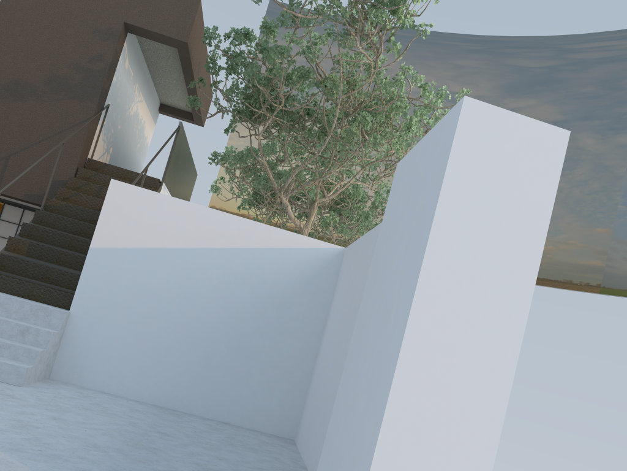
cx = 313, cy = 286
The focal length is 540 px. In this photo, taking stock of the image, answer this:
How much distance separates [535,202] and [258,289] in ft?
13.6

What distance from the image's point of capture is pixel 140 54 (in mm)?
9426

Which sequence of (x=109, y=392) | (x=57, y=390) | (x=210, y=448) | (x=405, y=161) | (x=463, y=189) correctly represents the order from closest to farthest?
(x=463, y=189)
(x=405, y=161)
(x=210, y=448)
(x=57, y=390)
(x=109, y=392)

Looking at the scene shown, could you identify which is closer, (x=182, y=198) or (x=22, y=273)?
(x=22, y=273)

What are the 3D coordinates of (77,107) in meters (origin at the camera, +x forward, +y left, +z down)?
(8.04, 3.51, -2.67)

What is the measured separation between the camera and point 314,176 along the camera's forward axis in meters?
9.37

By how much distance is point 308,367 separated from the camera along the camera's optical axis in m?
6.10

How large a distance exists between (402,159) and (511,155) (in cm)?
91

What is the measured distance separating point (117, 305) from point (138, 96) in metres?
5.62

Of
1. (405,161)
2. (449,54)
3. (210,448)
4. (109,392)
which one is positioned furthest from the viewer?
(449,54)

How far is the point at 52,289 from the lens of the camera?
5.96 meters

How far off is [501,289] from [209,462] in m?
2.85

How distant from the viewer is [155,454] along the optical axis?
3993 millimetres

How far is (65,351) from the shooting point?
577cm

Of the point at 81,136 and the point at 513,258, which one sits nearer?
the point at 513,258

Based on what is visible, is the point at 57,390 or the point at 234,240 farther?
the point at 234,240

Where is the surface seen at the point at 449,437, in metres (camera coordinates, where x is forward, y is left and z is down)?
(2.13, -0.54, 0.59)

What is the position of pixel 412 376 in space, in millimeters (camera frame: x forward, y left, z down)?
(2131, -392, 352)

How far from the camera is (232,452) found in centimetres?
468

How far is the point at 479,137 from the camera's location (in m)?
2.23

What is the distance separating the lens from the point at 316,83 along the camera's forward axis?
25.1ft

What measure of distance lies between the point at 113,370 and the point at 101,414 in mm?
1096

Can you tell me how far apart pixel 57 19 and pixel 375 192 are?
817cm
